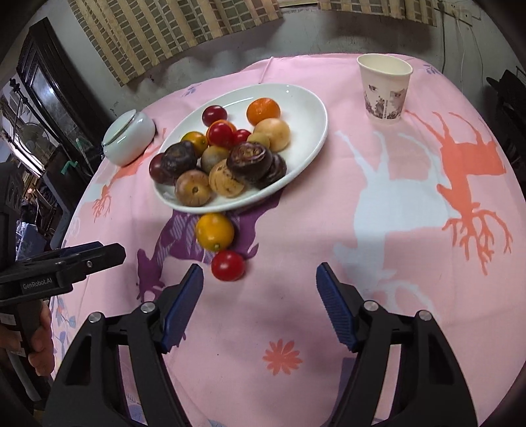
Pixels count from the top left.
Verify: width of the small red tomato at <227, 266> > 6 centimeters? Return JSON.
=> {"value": false}
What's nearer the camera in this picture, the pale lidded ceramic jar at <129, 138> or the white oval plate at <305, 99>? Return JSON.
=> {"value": "white oval plate"}
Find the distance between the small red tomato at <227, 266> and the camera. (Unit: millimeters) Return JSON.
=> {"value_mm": 170}
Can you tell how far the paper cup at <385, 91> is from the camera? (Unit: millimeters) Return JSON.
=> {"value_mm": 169}
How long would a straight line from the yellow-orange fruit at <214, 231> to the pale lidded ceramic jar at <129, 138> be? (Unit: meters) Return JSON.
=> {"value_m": 0.33}
